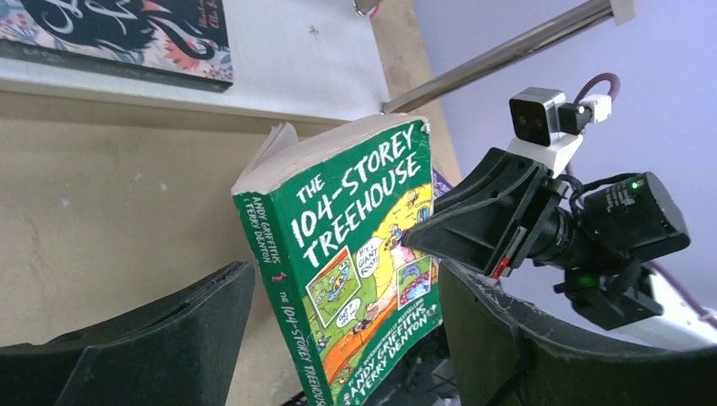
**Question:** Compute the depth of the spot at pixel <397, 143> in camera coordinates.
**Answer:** around 23.3 centimeters

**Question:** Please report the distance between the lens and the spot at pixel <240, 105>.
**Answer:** around 32.3 centimeters

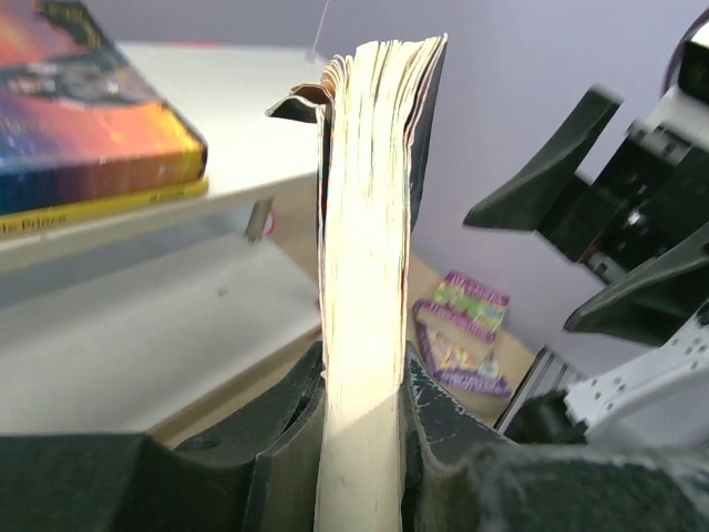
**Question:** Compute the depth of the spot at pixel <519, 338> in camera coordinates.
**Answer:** around 92.1 centimeters

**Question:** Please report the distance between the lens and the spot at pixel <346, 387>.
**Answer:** around 10.8 centimeters

